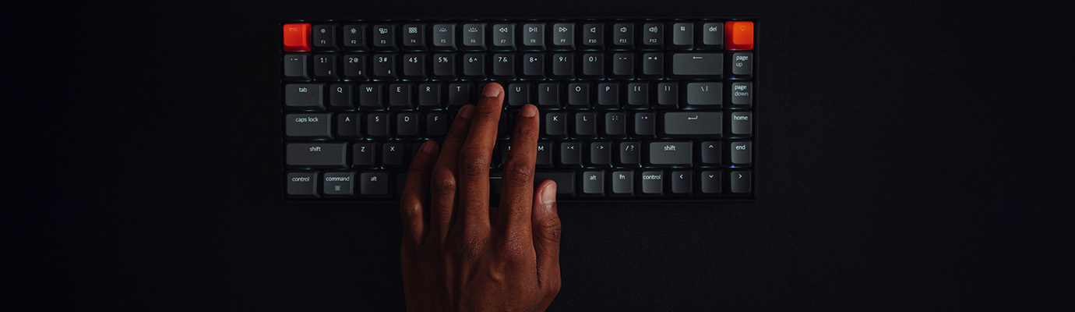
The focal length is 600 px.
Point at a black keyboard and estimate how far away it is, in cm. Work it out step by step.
Pixel: (554, 67)
Edges: (283, 96), (754, 105)
Size in the image = √((754 − 283)² + (105 − 96)²) = 471 px
True size ≈ 30.7 cm
Distance from the camera = focal length × true size ÷ size in the image = 600 × 30.7 ÷ 471 = 39.1 cm
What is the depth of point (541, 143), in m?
0.389
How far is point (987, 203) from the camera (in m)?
0.415
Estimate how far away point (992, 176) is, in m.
0.415
